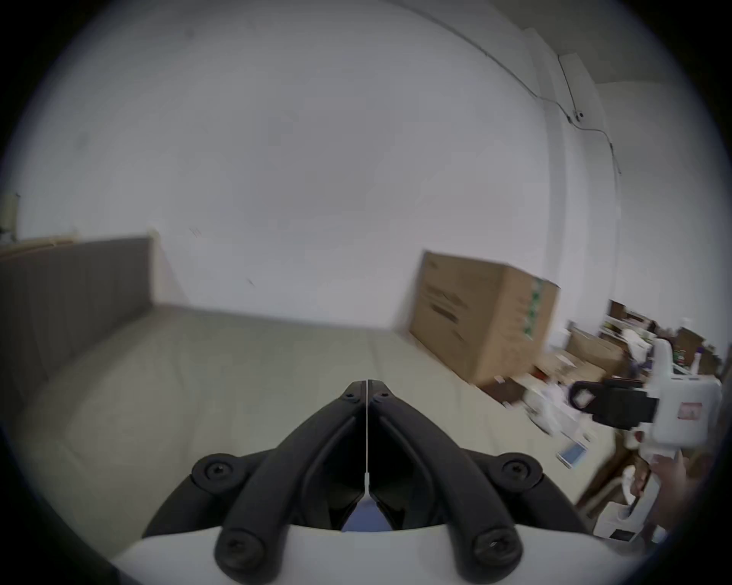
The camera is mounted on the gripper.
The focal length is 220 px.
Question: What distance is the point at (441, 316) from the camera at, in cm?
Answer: I'd say 111.5 cm.

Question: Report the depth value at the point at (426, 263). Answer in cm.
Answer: It's roughly 122.9 cm from the lens.

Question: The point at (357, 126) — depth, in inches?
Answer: The point at (357, 126) sits about 37.9 in away.

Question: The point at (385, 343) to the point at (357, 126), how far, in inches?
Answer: roughly 47.6 in

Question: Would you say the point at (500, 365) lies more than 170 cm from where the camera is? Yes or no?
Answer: no

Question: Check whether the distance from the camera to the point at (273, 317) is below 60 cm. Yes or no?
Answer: no

